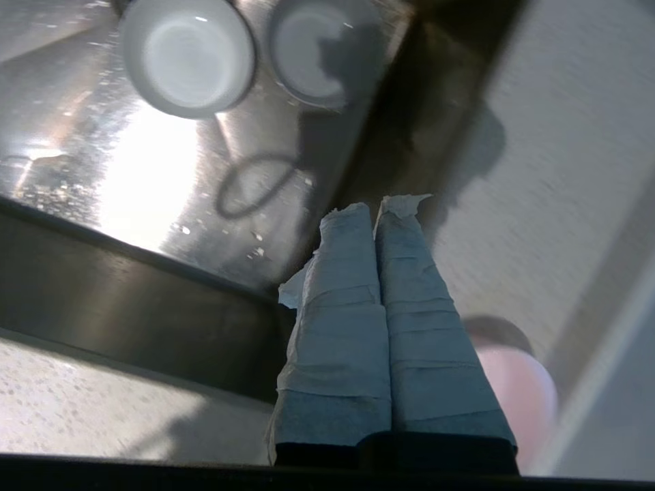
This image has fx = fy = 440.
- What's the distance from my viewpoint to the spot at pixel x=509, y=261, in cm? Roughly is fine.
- 34 centimeters
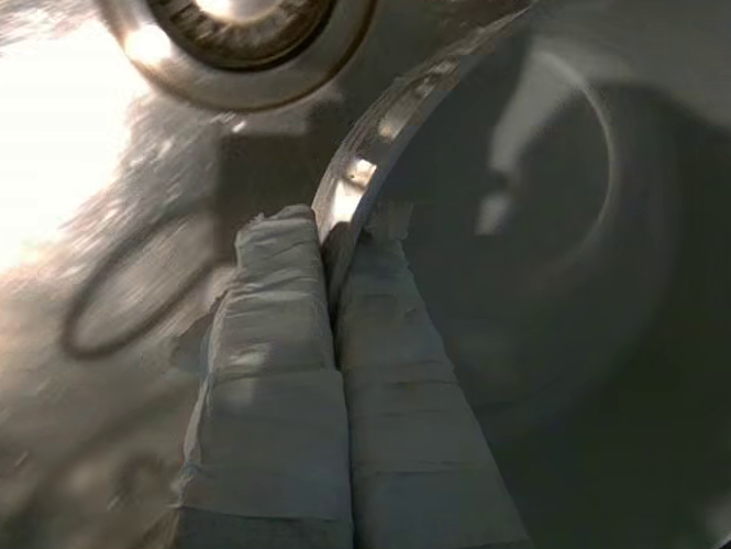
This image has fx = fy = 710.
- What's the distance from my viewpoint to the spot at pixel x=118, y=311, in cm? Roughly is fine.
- 31 centimeters
